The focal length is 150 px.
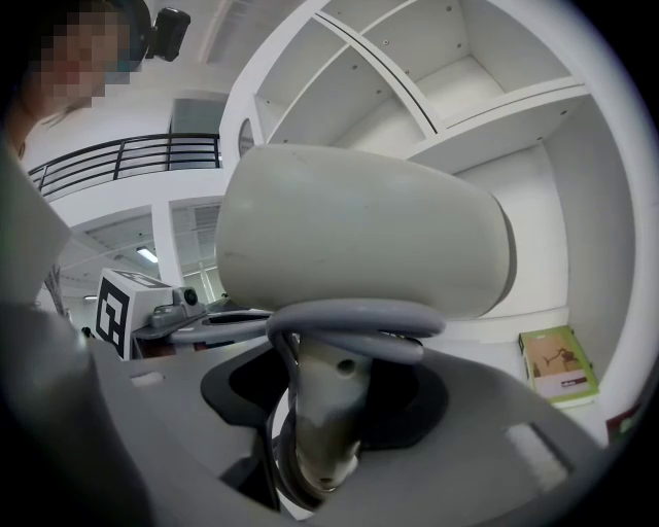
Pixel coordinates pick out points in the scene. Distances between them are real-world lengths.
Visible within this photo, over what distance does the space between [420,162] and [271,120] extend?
58.8 centimetres

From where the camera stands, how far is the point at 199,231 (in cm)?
243.5

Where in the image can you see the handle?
[324, 423]

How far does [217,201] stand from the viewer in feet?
5.830

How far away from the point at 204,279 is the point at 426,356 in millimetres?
4555

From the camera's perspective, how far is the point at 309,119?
1.275 feet

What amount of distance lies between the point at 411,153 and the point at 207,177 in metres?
2.378

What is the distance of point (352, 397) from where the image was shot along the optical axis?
2.44 inches

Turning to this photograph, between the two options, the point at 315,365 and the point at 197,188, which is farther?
the point at 197,188

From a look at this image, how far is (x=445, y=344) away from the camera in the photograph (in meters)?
0.388

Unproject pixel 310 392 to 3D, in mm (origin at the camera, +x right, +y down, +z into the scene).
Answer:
(-9, 68, 64)

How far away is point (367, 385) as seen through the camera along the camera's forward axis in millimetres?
64

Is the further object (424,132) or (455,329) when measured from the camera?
(455,329)

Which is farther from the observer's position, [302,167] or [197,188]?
[197,188]

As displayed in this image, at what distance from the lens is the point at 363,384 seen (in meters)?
0.063

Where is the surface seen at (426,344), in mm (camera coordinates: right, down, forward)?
(324, 282, 426)

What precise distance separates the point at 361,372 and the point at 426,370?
2.9 cm

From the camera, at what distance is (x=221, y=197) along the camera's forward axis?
1.730m
